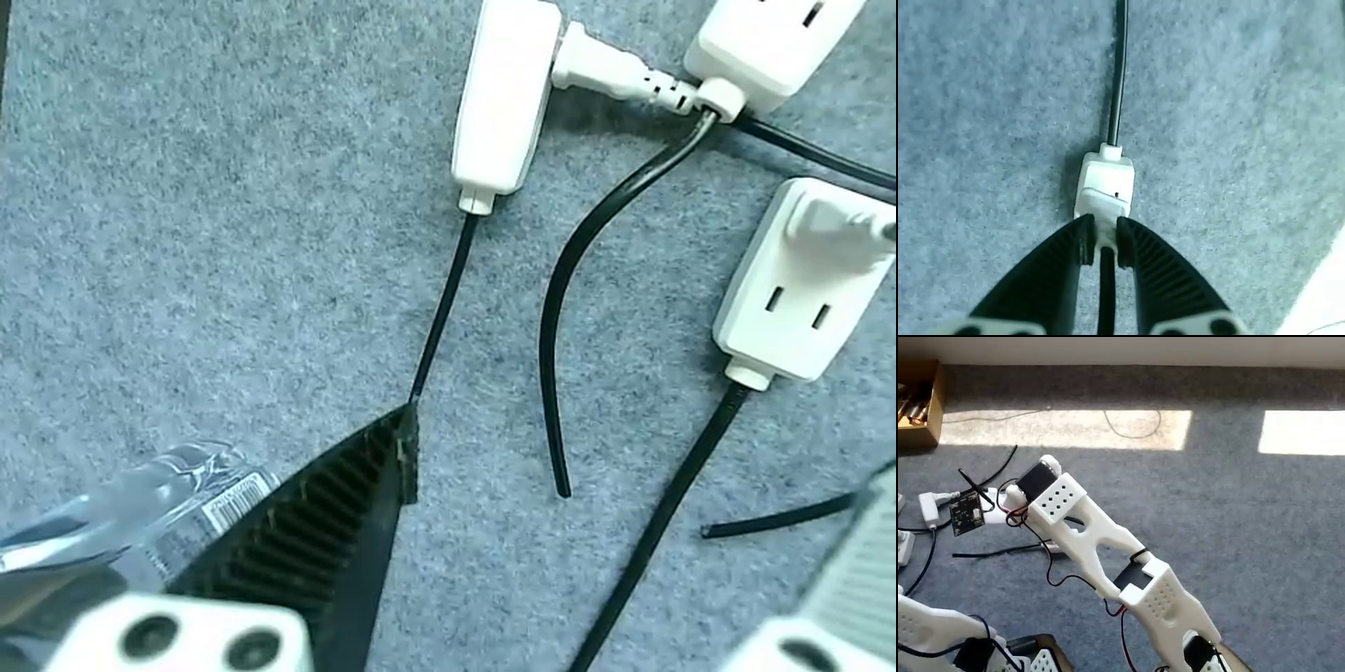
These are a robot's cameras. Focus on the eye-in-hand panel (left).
Prompt: Is the plug seen at column 616, row 73 less than 7 cm from the camera? Write 1 for yes and 0 for no.
Response: 0

Prompt: What depth does the camera see the long white socket seen at column 504, row 93 at?
Response: 16.0 cm

Prompt: camera to the point at column 69, row 537 distance pls
Response: 17.2 cm

Prompt: For the point at column 318, row 213 and the point at column 168, row 647, which is farther from the camera?
Response: the point at column 318, row 213

Prompt: Estimate how far the point at column 711, row 287 lies from the long white socket seen at column 504, row 93 in the physical scene.
Response: 8.1 cm

Prompt: What's the depth of the point at column 57, row 214 in this frame?
Response: 23.6 cm

Prompt: Which one is more distant from the lens: the point at column 452, row 24 or the point at column 293, row 425?
Response: the point at column 293, row 425

